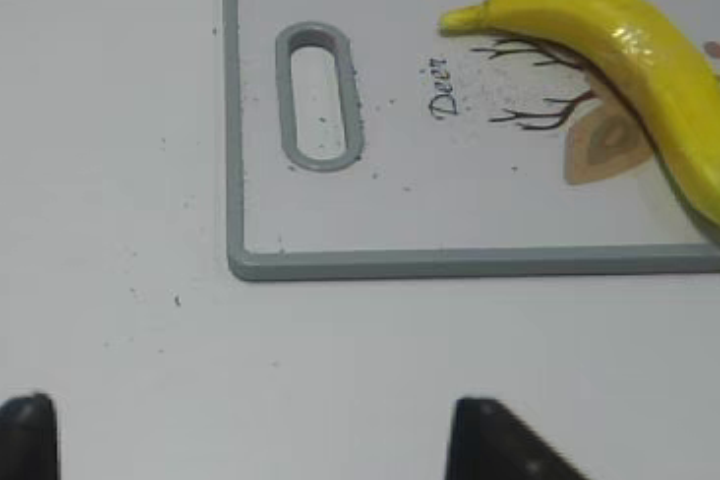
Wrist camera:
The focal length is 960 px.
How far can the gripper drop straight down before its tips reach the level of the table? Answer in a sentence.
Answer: The tips are 23 centimetres up.
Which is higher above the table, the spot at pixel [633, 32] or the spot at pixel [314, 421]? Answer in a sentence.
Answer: It's the spot at pixel [633, 32].
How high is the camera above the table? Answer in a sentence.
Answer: The camera is at 34 centimetres.
